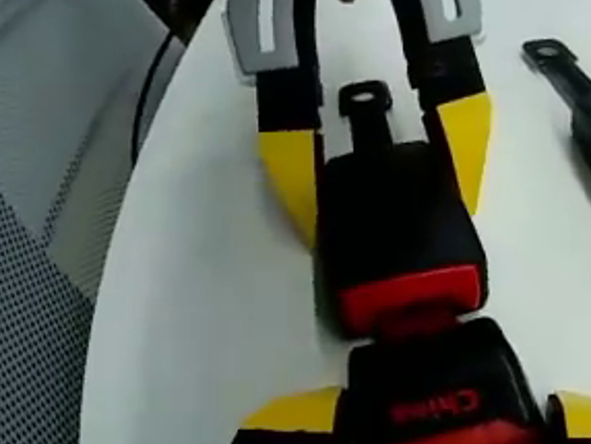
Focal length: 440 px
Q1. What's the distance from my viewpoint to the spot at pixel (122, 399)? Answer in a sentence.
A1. The distance from the camera to the spot at pixel (122, 399) comes out to 15.9 centimetres.

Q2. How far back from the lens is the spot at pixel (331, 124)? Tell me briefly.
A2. The spot at pixel (331, 124) sits 23.2 centimetres from the camera.

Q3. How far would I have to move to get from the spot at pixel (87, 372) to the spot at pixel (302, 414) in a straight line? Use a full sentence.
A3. The distance separating the spot at pixel (87, 372) and the spot at pixel (302, 414) is roughly 12.5 centimetres.

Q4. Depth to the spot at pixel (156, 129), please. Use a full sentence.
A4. The camera sees the spot at pixel (156, 129) at a depth of 28.7 centimetres.

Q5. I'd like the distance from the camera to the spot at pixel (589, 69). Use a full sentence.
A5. The spot at pixel (589, 69) is at a depth of 21.1 centimetres.

